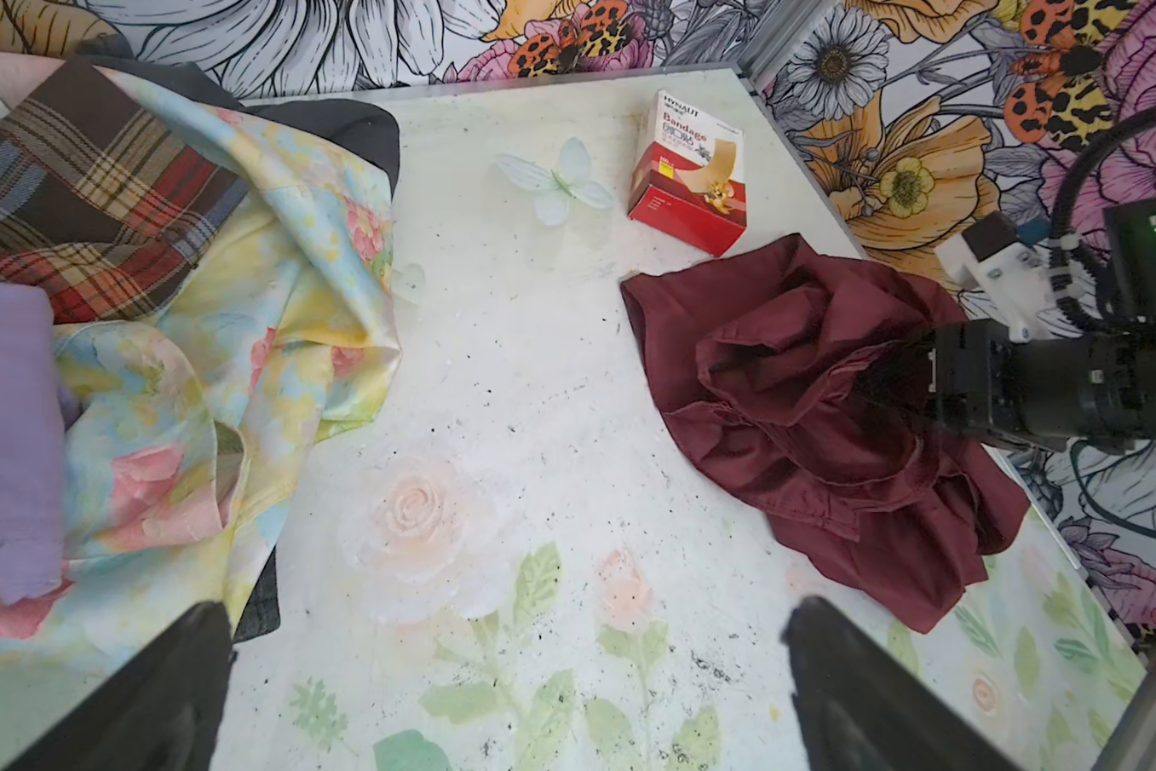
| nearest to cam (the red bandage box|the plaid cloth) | The plaid cloth |
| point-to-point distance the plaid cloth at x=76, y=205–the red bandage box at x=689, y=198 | 46 cm |
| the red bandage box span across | 11 cm |
